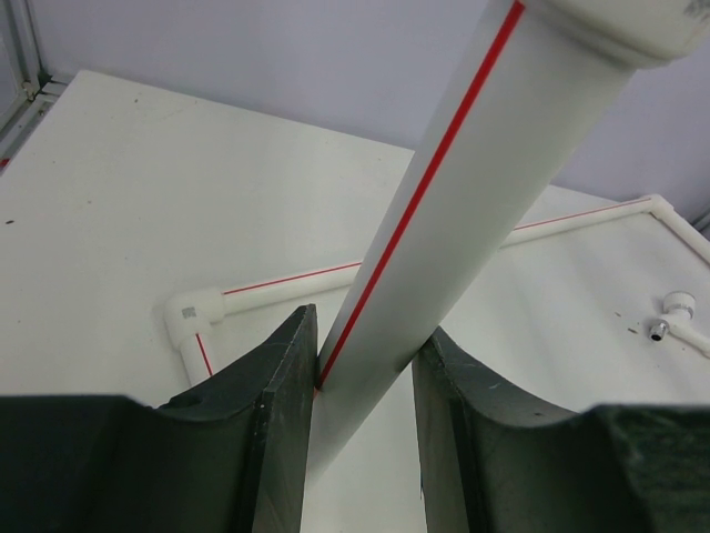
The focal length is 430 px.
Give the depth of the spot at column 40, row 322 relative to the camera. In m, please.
Roughly 0.352 metres from the viewpoint.
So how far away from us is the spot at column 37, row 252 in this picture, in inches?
Its depth is about 15.4 inches.
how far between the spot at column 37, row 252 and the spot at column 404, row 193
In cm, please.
Straight line: 43.2 centimetres.
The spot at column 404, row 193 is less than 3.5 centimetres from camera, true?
nope
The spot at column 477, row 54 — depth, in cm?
Looks like 6.4 centimetres.
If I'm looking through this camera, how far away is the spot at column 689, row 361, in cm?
The camera is 58.3 centimetres from the spot at column 689, row 361.
